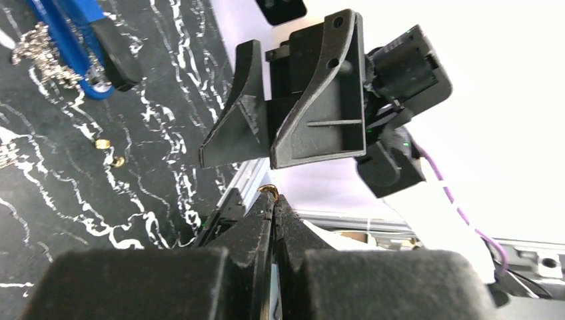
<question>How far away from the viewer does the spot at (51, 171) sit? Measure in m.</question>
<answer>Roughly 0.270 m.</answer>
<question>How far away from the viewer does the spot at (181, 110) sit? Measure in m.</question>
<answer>Roughly 0.442 m.</answer>
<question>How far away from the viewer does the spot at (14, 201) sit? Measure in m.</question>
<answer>Roughly 0.242 m.</answer>
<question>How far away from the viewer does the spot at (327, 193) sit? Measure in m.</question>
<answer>Roughly 0.787 m.</answer>
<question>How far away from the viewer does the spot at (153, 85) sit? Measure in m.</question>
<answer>Roughly 0.389 m.</answer>
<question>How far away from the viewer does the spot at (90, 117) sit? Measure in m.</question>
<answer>Roughly 0.305 m.</answer>
